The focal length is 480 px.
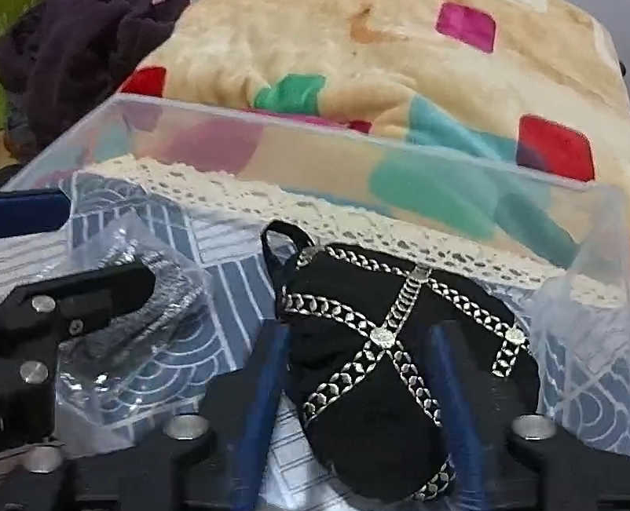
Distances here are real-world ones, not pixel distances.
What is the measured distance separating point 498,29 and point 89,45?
0.58 meters

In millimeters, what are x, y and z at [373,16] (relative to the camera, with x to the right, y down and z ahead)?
(76, -323, 599)

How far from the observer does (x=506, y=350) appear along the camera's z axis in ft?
0.58

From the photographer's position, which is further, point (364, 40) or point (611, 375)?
point (364, 40)

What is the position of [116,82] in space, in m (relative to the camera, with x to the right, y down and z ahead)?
(-0.298, -0.249, 0.645)

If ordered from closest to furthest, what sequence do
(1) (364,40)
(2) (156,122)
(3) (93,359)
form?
(3) (93,359) → (2) (156,122) → (1) (364,40)

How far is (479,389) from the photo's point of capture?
0.09 metres

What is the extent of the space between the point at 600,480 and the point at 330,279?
12.8cm

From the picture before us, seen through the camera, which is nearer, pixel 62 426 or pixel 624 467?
pixel 624 467

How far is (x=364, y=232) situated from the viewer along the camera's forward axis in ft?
0.88

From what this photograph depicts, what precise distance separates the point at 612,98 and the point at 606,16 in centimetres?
93.3

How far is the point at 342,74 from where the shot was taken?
0.54 metres

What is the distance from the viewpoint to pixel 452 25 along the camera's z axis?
587 millimetres

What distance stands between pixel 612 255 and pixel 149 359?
19.7 centimetres

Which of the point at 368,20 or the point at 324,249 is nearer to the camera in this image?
the point at 324,249

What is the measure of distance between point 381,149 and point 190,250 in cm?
11.6

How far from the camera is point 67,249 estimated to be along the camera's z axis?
0.846 ft

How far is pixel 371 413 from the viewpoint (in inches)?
5.87

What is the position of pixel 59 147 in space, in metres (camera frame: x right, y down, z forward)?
(-0.125, -0.049, 0.208)

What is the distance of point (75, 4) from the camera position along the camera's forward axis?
25.43 inches

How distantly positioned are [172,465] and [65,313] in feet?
0.24

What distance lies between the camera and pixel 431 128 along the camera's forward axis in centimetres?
43.7

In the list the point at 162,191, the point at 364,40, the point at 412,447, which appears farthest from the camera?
the point at 364,40
